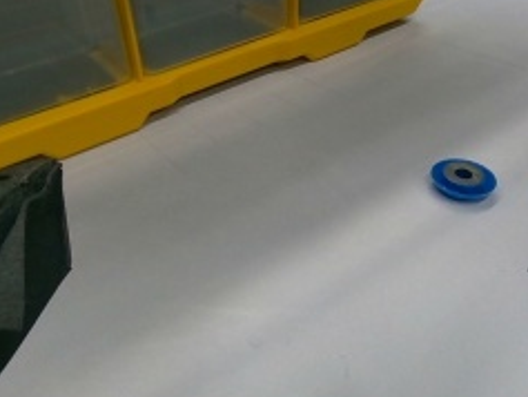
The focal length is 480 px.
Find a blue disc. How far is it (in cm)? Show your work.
Location: (464, 181)
Opposite edges: (433, 179), (495, 179)
Size in the image = 495 - 433 = 62 px
True size ≈ 2.8 cm
Distance from the camera = focal length · true size / size in the image = 480 · 2.8 / 62 = 21.7 cm
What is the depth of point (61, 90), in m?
0.26
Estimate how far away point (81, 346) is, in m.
0.17
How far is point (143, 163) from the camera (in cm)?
25.6
